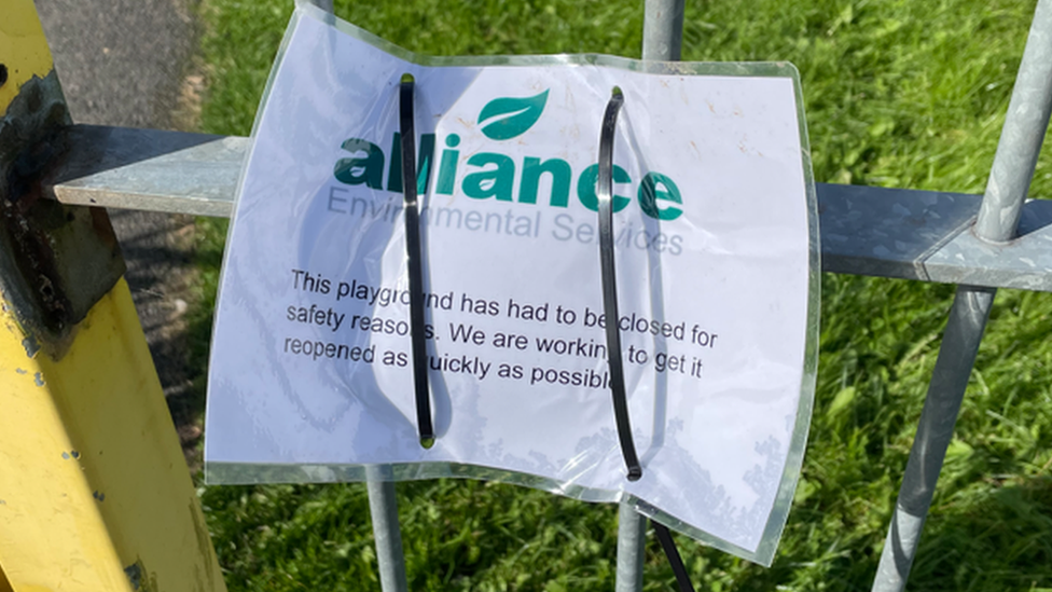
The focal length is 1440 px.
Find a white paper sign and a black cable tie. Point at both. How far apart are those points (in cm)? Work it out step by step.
White paper sign: pixel (524, 283), depth ≈ 67.9 cm
Black cable tie: pixel (611, 286), depth ≈ 66.9 cm
Difference in the image plane ≈ 4.1 cm
Depth difference = 67.9 − 66.9 = 1.0 cm
Total distance = √(difference in the image plane² + depth difference²) = √(4.1² + 1.0²) = 4.2 cm
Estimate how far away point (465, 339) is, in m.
0.69
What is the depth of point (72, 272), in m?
0.78
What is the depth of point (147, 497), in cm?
88.2
